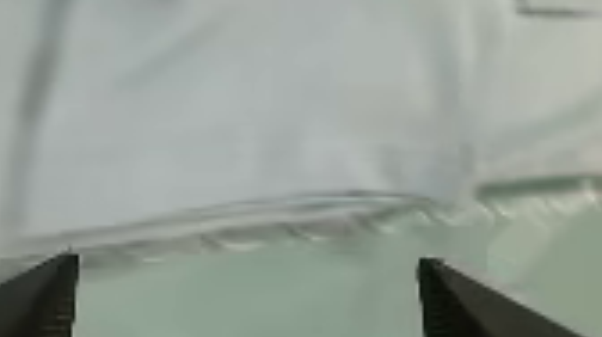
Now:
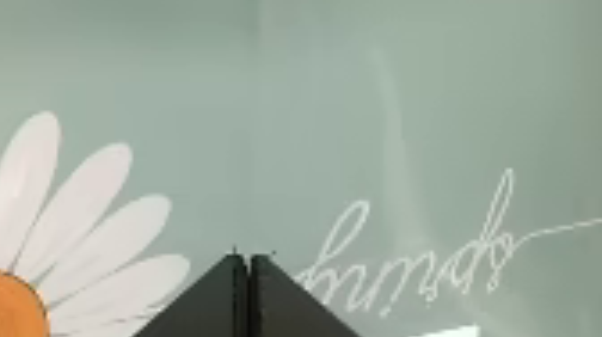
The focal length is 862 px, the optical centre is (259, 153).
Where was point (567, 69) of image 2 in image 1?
[581, 311]
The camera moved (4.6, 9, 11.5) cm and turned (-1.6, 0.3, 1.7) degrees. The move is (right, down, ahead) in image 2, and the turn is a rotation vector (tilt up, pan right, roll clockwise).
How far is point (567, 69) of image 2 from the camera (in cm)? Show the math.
Match in image 1: (581, 311)
Lens distortion: small
With the camera's turn undone = (581, 311) rotated by (1.6, -0.3, -1.7) degrees = (579, 276)
Parallax in y = 276 - 69 = 207 px
Pixels from centre = 276 - 153 = 123 px
Depth = (focal length * move down - pixels from centre * move ahead) / parallax = (862 * 9 - 123 * 11.5) / 207 = (7758 - 1414.5) / 207 = 6343.5 / 207 = 30.6 cm
